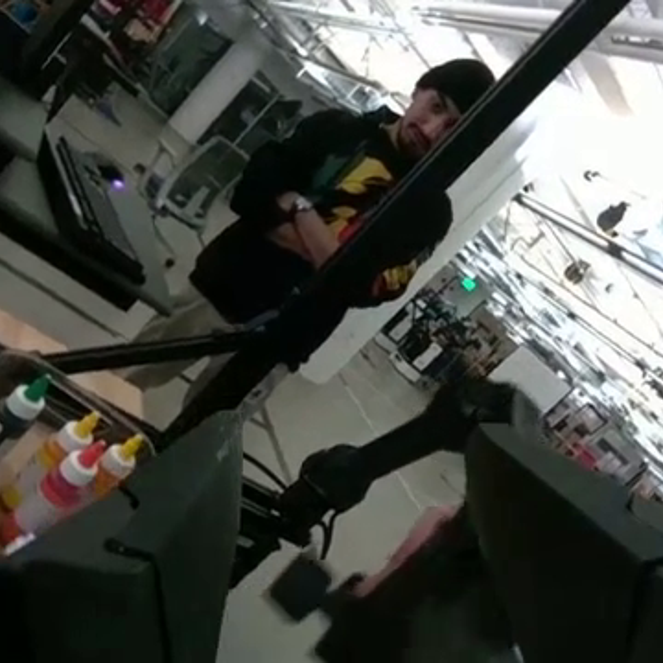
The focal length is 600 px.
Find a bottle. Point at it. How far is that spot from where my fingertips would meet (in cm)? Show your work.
Where the fingertips would meet: pixel (362, 441), depth ~ 11.0 cm
Bottle: pixel (70, 441), depth ~ 50.8 cm
Ahead = object depth - fingertip depth = 50.8 - 11.0 = 39.8 cm
Right of the fingertips ~ -21.2 cm
Down from the fingertips ~ 7.0 cm
Straight-line distance = sqrt(ahead**2 + right**2 + down**2) = sqrt(39.8**2 + (-21.2)**2 + 7.0**2) = 45.6 cm
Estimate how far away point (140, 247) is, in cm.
108.2
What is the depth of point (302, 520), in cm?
88.0
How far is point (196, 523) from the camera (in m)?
0.07
